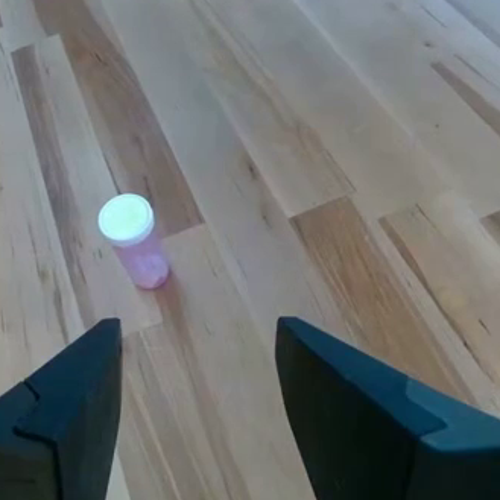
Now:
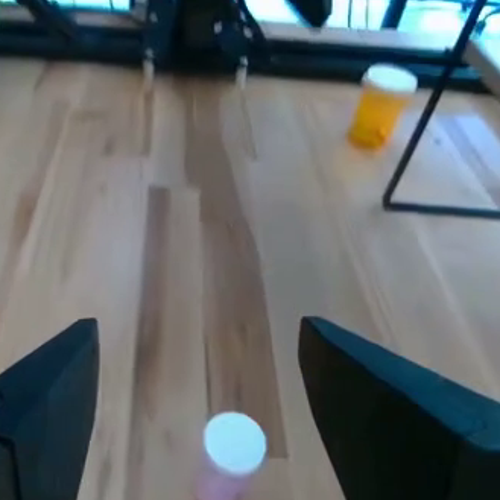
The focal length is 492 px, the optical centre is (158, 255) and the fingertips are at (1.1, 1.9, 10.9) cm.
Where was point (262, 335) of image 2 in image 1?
[155, 136]
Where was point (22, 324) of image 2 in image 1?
out of view
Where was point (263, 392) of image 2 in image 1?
[169, 179]
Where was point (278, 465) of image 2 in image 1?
[201, 232]
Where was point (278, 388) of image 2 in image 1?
[180, 168]
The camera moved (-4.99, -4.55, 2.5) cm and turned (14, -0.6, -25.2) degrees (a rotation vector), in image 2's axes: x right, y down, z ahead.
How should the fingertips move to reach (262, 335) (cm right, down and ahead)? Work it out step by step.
Match in image 1: (155, 136)
Lens distortion: small
Corrected for the turn = (155, 136) rotated by (-14, 0.6, 25.2) degrees = (184, 266)
Shift in x = 184 - 262 = -78 px
Pixels from centre = 184 - 158 = 26 px
Depth = (focal length · move right - pixels from centre · move ahead) / shift = (492 · (-4.99) - 26 · 2.5) / (-78) = (-2455.08 - 65) / (-78) = -2520.08 / (-78) = 32.3 cm
Right of the camera = (x - centre x) · depth / focal length = (262 - 158) · 32.3 / 492 = 6.8 cm
Down from the camera = (y - centre y) · depth / focal length = (335 - 255) · 32.3 / 492 = 5.3 cm
Offset = (right, down, depth) - fingertips = (6.8, 5.3, 32.3) - (1.1, 1.9, 10.9) = (5.7, 3.4, 21.4) cm
Would closing now pinch that exact spot? no
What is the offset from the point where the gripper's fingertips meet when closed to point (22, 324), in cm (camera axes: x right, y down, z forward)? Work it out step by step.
Match in image 1: out of view, so can't triangulate
Depth by eye ≈ 31.5 cm
Right of the camera = (x - centre x) · depth / focal length = (22 - 158) · 31.5 / 492 = -8.7 cm
Down from the camera = (y - centre y) · depth / focal length = (324 - 255) · 31.5 / 492 = 4.4 cm
Offset = (right, down, depth) - fingertips = (-8.7, 4.4, 31.5) - (1.1, 1.9, 10.9) = (-9.8, 2.5, 20.6) cm
Would closing now pinch that exact spot? no
